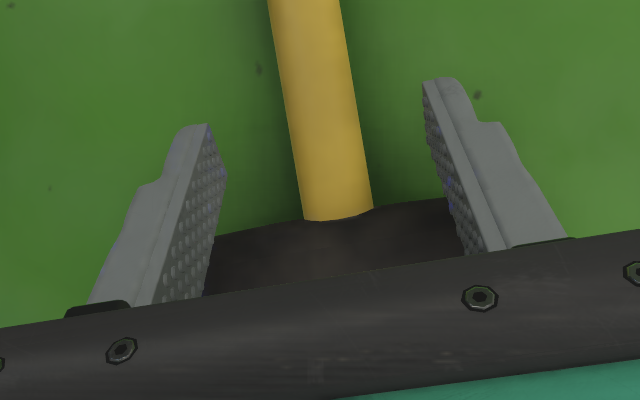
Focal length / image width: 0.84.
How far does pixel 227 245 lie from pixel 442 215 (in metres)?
0.067

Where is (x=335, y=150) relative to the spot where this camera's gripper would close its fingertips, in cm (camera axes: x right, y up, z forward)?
(0.5, -0.5, 0.6)

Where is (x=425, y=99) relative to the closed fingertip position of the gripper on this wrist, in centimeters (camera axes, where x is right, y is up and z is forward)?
(2.9, 0.6, -1.6)

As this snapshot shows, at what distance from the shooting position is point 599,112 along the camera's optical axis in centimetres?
19.3

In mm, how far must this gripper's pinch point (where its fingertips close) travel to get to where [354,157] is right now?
15

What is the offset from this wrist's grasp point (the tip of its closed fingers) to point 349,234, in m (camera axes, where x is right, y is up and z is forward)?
(0.009, -0.031, -0.002)

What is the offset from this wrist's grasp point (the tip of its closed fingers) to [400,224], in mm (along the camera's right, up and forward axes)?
(24, -28, -3)

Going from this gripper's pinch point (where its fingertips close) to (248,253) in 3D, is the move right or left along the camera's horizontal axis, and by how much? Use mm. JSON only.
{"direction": "left", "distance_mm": 21}

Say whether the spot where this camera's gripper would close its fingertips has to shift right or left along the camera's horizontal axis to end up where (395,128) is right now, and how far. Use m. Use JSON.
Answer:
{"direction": "right", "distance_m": 0.028}

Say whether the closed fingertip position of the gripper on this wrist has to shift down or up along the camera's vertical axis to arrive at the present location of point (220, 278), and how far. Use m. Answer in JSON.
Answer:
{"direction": "down", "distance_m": 0.044}

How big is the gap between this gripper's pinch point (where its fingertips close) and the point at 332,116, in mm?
9

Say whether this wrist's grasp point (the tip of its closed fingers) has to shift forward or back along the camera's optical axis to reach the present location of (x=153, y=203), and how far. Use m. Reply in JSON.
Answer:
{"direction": "back", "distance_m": 0.034}

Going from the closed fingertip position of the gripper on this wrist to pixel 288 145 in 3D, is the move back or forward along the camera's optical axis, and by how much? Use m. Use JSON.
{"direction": "forward", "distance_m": 0.041}

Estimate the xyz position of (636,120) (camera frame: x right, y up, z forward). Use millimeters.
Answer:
(113, 28, 192)

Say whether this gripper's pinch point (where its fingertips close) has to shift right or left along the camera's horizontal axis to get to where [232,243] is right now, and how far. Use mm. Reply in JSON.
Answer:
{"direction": "left", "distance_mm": 27}

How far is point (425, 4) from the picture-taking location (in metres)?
0.195

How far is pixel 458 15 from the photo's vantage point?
19.4 cm

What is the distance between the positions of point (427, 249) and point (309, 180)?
44 mm

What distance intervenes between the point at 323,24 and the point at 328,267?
2.97 inches

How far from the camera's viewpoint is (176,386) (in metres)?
0.070
